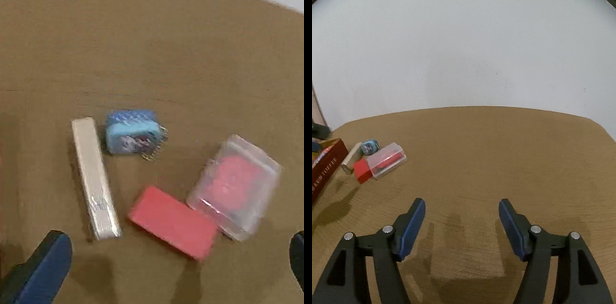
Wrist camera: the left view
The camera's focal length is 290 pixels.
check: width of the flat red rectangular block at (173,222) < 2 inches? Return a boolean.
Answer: true
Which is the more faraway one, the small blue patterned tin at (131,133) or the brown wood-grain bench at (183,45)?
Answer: the brown wood-grain bench
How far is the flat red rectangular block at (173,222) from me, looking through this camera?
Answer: 7.3 inches
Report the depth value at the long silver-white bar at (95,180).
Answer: 7.1 inches
